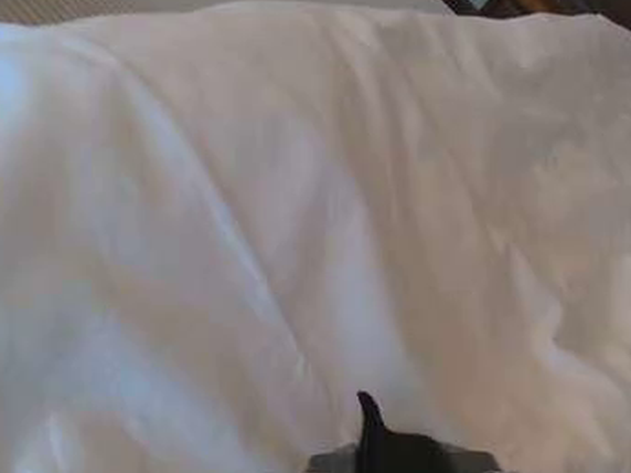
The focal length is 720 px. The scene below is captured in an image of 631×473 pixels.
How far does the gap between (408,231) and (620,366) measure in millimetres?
147

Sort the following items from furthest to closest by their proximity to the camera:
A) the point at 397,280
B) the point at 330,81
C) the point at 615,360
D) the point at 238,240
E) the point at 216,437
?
the point at 615,360 > the point at 330,81 > the point at 397,280 > the point at 238,240 > the point at 216,437

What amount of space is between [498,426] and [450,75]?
0.27 metres

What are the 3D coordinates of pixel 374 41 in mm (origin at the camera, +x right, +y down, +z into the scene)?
(32, -103, 391)

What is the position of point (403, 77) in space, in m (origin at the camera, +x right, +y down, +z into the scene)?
(0.048, -0.085, 0.395)

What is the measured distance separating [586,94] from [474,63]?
276 mm

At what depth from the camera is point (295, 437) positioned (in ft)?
0.69

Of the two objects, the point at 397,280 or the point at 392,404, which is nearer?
the point at 392,404

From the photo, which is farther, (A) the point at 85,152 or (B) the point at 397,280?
(B) the point at 397,280

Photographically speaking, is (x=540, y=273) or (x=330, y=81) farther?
(x=540, y=273)

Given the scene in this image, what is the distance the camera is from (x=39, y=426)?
0.17 meters

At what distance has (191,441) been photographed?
19.0 cm

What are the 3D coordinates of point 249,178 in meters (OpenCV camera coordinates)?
(-0.022, -0.019, 0.246)

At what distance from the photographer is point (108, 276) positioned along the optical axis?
0.20 metres

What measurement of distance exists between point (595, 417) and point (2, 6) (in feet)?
1.74

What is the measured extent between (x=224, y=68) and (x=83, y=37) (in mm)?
49

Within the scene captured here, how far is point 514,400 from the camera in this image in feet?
1.00

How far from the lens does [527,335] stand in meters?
0.35

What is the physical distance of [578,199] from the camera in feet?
1.76

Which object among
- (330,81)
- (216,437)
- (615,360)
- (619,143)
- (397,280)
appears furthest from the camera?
(619,143)

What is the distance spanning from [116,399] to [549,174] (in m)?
0.43

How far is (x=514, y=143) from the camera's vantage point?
507 millimetres

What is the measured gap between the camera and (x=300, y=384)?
223mm
